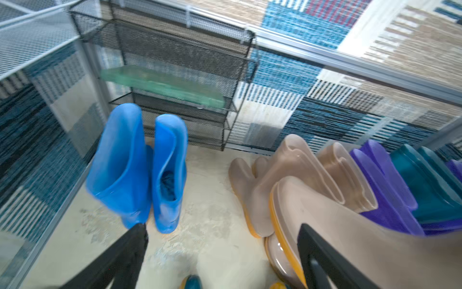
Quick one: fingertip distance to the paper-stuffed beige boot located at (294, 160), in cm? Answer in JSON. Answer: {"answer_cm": 28.5}
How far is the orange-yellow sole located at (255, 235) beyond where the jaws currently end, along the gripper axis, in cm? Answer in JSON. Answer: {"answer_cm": 23.3}
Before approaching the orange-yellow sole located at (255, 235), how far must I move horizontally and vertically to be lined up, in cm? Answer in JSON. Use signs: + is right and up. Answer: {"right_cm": 9.3, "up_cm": -34.4}
